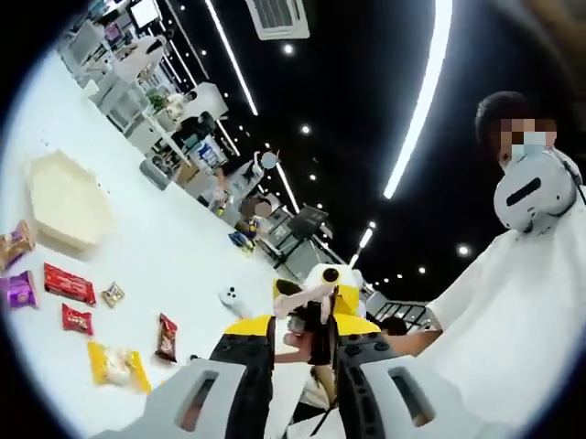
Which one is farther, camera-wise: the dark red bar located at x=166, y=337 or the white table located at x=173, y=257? the white table
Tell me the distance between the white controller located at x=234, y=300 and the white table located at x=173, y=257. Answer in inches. 7.9 inches
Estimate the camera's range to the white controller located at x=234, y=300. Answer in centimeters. 47.7 centimeters
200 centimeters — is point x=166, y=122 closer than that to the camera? no
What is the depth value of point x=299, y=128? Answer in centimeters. 374.1 centimeters
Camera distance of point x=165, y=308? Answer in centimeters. 25.7 centimeters
